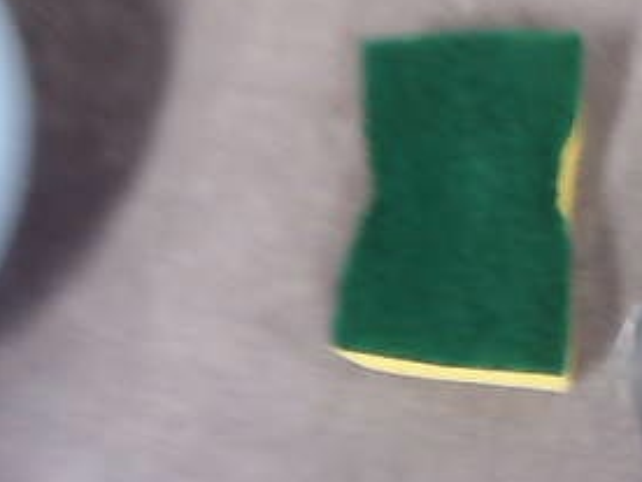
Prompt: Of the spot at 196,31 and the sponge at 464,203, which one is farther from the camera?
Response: Probably the spot at 196,31.

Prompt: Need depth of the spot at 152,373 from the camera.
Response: Its depth is about 35.2 cm.

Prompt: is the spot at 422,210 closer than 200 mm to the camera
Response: No.

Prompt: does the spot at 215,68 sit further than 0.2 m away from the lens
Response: Yes.

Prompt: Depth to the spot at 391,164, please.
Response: Maybe 31.0 cm.

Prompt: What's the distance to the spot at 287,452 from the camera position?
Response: Close to 33.3 cm.

